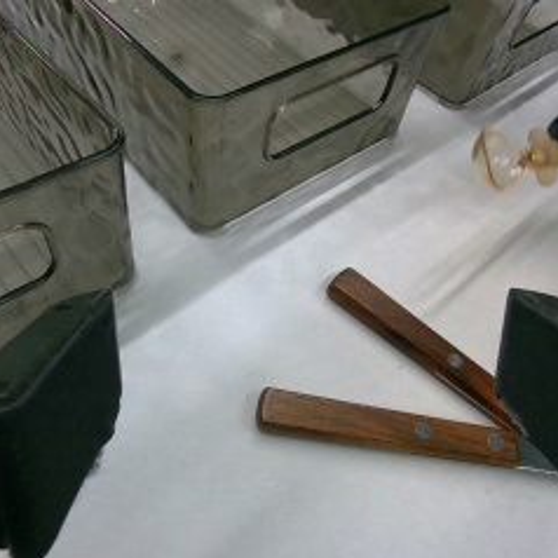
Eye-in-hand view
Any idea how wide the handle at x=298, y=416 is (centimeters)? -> roughly 1.4 centimeters
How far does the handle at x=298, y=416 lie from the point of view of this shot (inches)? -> roughly 7.3 inches
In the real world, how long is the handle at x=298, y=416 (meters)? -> roughly 0.097 meters
